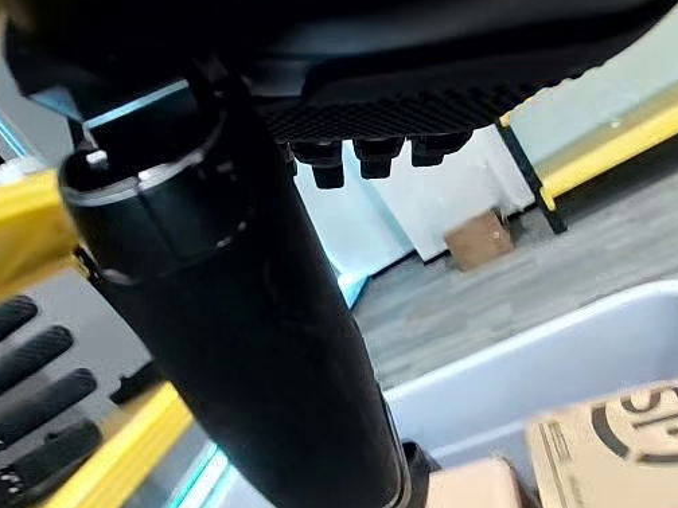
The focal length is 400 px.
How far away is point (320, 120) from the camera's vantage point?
0.243 ft

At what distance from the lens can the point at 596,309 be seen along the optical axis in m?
0.368

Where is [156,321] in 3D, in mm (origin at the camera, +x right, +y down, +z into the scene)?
(-28, 10, 61)

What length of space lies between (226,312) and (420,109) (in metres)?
0.046

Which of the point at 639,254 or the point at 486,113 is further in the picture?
the point at 639,254

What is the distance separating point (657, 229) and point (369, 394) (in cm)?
147.8

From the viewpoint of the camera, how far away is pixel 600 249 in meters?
1.318

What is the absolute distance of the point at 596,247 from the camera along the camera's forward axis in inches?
52.90

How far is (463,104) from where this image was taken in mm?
69

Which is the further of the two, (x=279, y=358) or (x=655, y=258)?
(x=655, y=258)

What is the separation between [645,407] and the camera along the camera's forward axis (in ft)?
0.922

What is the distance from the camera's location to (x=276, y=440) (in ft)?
0.241

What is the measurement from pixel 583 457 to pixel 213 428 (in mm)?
301

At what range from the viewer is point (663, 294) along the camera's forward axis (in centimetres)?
33.4

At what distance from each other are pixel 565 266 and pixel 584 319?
3.696 feet

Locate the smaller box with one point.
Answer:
(647,475)

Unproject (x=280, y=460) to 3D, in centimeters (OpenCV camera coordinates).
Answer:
(-1.1, 4.0, 7.6)

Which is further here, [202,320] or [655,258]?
[655,258]
